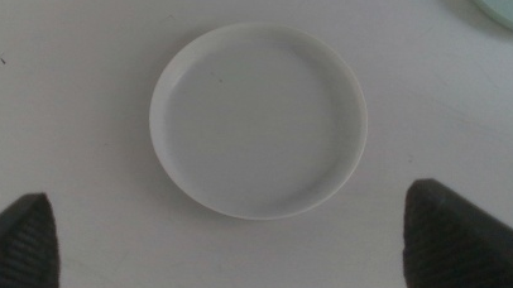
**Question:** what depth is the white bowl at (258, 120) at
[inches]
**Answer:** about 20.3 in

**Question:** How far laterally do the gripper fingers have to travel to be aligned with the white bowl, in inches?
**Answer:** right: 1.4 in

